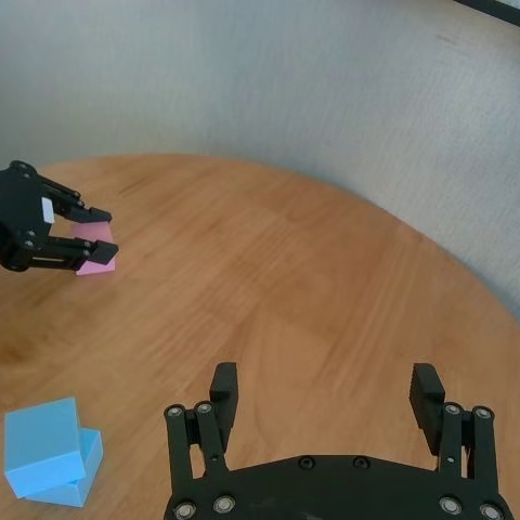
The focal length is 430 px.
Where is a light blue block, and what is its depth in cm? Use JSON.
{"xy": [42, 459], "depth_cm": 19.2}
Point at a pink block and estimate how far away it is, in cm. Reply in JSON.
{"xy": [91, 232], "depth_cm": 34.9}
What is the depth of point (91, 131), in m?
0.943
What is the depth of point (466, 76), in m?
0.431
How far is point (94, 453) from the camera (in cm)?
23.5
